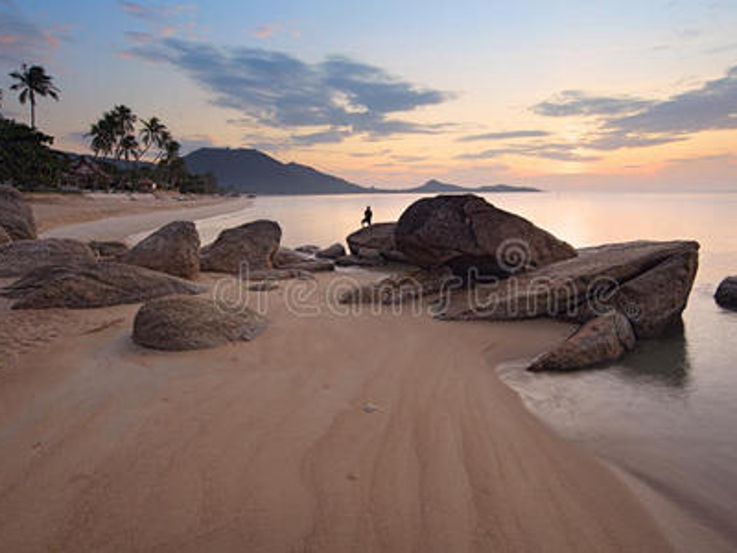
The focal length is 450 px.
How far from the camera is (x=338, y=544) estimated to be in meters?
2.53

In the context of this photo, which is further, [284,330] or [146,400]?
[284,330]

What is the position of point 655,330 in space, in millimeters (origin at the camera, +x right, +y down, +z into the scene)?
(4969, 944, 7114)

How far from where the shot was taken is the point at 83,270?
28.6 ft

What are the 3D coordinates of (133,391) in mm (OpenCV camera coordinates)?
(-2229, 1119, 4660)

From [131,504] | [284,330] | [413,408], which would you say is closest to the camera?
[131,504]

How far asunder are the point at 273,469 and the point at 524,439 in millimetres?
2078

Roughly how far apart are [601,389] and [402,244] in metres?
6.36

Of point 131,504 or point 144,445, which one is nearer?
point 131,504

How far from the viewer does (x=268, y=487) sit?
3.05 meters

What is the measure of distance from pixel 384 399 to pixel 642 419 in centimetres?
271

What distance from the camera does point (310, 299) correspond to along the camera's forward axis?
9502 mm

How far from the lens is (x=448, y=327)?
7.49 meters

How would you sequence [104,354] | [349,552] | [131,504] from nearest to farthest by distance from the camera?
[349,552]
[131,504]
[104,354]

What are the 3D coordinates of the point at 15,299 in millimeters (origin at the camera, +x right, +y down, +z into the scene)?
(-5917, 396, 8468)

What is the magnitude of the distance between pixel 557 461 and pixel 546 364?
2.41 metres

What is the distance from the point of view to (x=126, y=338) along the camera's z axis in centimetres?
640

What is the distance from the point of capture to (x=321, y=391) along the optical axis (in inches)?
184

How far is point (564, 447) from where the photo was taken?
3.71m

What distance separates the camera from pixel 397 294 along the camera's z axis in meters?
9.36

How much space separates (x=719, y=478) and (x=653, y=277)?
516 cm

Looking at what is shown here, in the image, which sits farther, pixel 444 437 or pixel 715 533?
pixel 444 437

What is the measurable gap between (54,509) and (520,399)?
4004 mm
